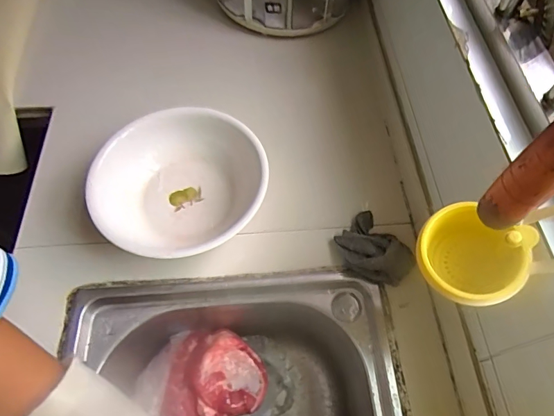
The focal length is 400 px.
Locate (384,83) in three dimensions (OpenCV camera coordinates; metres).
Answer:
(0.233, -0.269, 0.848)

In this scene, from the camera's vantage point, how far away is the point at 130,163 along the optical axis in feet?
1.767

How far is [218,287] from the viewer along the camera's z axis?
0.523 m

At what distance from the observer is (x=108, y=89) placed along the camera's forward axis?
1114 mm

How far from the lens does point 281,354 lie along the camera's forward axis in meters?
0.636

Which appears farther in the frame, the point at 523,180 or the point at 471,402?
the point at 471,402

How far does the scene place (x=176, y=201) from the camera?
572mm

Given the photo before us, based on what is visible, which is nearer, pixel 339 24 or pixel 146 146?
pixel 146 146

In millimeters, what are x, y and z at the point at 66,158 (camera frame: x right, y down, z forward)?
(-359, -86, 710)

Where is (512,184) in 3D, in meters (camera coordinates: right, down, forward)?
(0.133, -0.013, 0.220)

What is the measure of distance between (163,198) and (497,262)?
423 mm

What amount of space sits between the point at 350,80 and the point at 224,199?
437 mm

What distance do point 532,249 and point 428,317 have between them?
0.210m

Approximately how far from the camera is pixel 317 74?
2.727 feet

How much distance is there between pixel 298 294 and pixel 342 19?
1.700ft

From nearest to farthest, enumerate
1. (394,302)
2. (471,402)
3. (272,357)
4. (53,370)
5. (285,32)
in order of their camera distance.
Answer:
(53,370) → (471,402) → (394,302) → (272,357) → (285,32)

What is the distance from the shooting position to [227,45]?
836mm

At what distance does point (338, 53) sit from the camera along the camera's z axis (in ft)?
2.616

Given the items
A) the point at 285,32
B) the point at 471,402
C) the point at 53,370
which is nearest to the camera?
the point at 53,370

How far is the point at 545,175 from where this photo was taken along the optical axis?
0.197 metres

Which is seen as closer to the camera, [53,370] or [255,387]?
[53,370]

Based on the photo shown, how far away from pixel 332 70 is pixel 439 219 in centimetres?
55.7

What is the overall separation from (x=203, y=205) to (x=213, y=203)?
1.5cm
